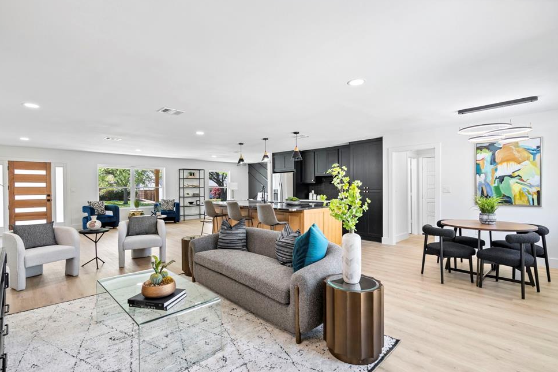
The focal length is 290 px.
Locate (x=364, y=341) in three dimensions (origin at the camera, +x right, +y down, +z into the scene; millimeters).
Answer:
(600, 1083, 2013)

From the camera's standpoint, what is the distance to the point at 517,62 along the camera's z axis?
8.76 feet

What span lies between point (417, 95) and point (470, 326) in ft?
8.39

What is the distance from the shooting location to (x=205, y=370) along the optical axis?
1.98 meters

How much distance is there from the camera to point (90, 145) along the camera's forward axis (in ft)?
24.4

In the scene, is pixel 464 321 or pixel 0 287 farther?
pixel 464 321

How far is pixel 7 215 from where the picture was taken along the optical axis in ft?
24.5

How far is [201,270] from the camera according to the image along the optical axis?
3.54 meters

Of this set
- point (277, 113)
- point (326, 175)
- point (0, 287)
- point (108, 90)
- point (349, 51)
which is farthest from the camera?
point (326, 175)

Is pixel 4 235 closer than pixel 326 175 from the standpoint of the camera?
Yes

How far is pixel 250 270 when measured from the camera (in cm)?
282

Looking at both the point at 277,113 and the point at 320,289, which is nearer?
the point at 320,289

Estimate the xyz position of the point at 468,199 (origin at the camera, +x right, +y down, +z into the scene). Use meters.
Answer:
(3.38, 0.25, 5.21)

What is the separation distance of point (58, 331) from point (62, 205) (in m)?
7.35

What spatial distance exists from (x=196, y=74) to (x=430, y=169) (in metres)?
6.66

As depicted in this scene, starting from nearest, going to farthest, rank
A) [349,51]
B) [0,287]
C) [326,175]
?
[0,287] → [349,51] → [326,175]

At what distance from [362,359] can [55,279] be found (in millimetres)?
4043

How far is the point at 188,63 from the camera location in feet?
8.63

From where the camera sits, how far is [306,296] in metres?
2.27

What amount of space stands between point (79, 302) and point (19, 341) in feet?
2.57

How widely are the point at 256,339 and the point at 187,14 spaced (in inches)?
96.8

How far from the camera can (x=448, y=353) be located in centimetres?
219

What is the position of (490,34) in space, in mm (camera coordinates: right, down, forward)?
(1566, -1119, 2180)
